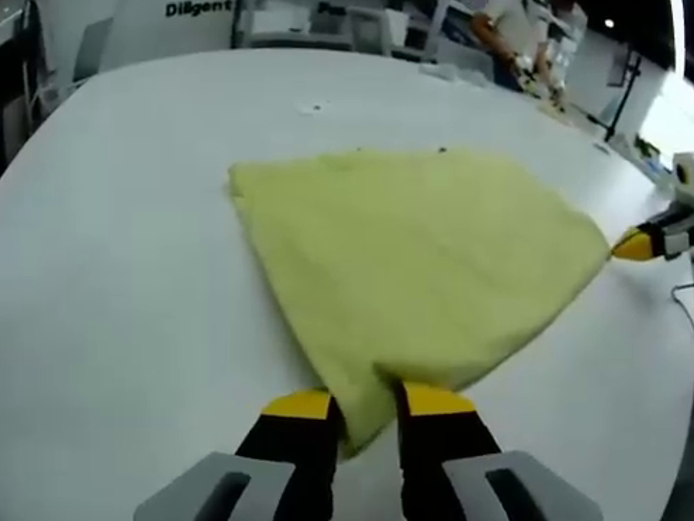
How far into the scene is the person at pixel (517, 19), counting from the camera, in inches? Reply in plain English.
Answer:
From the viewpoint of this photo, the person at pixel (517, 19) is 39.5 inches away.
How far into the scene is the spot at (544, 168), counting from the camera, in inches? Reply in plain English.
Answer:
From the viewpoint of this photo, the spot at (544, 168) is 16.0 inches away.
How far into the scene is the spot at (459, 17), counting from the camera, in inches? Reply in plain English.
Answer:
From the viewpoint of this photo, the spot at (459, 17) is 92.0 inches away.
